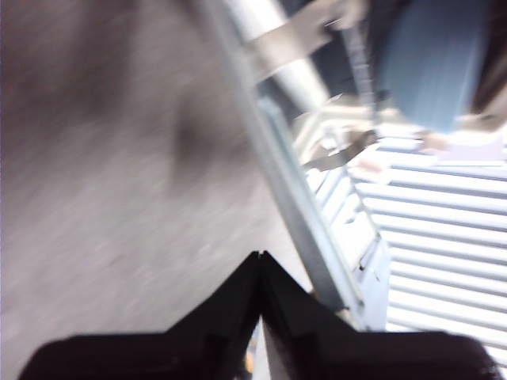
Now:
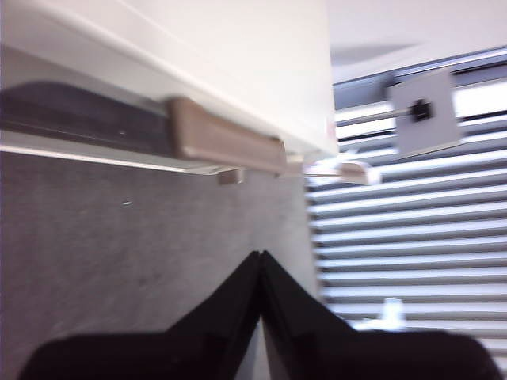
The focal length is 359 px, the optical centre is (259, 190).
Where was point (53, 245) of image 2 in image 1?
[216, 162]
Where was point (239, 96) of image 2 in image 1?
out of view
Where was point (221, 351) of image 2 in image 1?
on the gripper
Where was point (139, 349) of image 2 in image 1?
on the gripper
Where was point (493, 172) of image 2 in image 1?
out of view
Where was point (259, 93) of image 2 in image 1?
out of view
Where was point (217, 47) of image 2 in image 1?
out of view
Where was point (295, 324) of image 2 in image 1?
on the gripper
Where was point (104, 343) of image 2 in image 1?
on the gripper
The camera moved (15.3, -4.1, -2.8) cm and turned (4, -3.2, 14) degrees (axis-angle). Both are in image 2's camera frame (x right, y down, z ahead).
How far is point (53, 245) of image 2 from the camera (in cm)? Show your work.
In image 1: (216, 162)
Lens distortion: small
With the camera's turn undone = (216, 162) rotated by (-4, 3.2, -14) degrees = (234, 196)
Shift in x = 234 - 53 = 181 px
Pixels from centre = 234 - 259 = -25 px
Depth = (focal length * move right - pixels from centre * move ahead) / shift = (359 * 15.3 - (-25) * (-2.8)) / 181 = (5492.7 - 70) / 181 = 5422.7 / 181 = 30.0 cm
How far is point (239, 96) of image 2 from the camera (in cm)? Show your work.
In image 1: out of view, so can't triangulate
Estimated depth ≈ 18.6 cm
